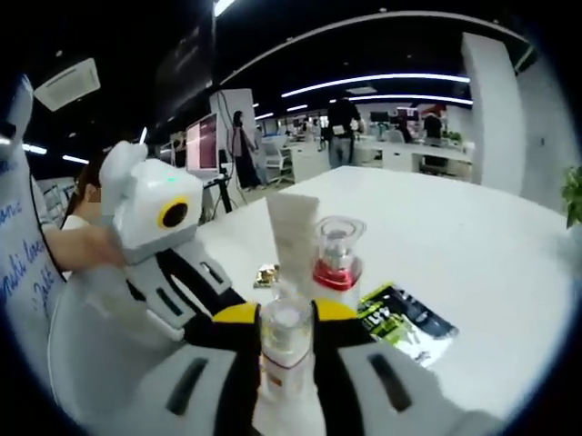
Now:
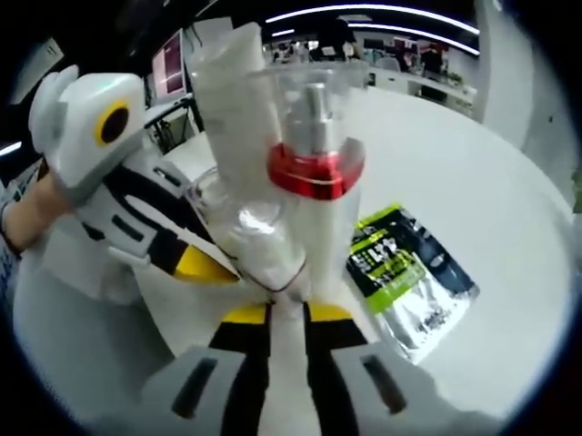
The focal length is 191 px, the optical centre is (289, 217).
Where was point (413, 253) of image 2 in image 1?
[402, 315]
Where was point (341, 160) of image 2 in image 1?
[351, 271]
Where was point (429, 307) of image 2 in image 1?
[417, 348]
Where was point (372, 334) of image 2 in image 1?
hidden
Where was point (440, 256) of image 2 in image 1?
[424, 313]
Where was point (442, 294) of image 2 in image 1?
[426, 339]
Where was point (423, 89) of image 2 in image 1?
[425, 158]
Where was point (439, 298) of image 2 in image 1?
[424, 342]
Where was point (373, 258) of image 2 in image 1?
[372, 322]
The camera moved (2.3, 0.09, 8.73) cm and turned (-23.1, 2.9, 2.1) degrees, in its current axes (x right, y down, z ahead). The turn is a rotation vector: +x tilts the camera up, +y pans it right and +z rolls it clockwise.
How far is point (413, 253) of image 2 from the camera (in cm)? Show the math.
Same point in image 1: (402, 315)
Lens distortion: too large to triangulate
Depth by eye ≈ 16.4 cm
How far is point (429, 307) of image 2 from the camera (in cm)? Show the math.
Same point in image 1: (417, 348)
Lens distortion: too large to triangulate
Depth by eye ≈ 12.4 cm
